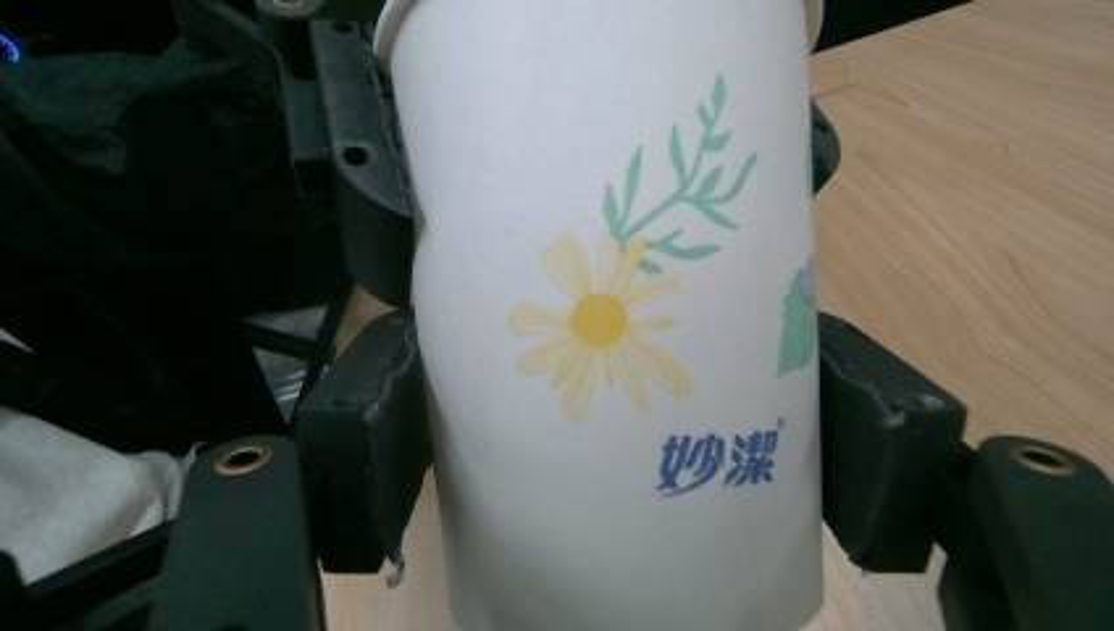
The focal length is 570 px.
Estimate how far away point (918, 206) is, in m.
0.306
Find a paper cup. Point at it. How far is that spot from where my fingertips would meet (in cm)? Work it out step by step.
Where the fingertips would meet: pixel (601, 348), depth ~ 11.2 cm
Paper cup: pixel (605, 116), depth ~ 6.3 cm
Forward = object depth - fingertip depth = 6.3 - 11.2 = -4.9 cm
Right of the fingertips ~ -0.3 cm
Down from the fingertips ~ -2.8 cm
Straight-line distance = sqrt(forward**2 + right**2 + down**2) = sqrt((-4.9)**2 + (-0.3)**2 + (-2.8)**2) = 5.7 cm
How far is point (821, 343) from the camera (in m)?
0.082
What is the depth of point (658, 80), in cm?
6.2
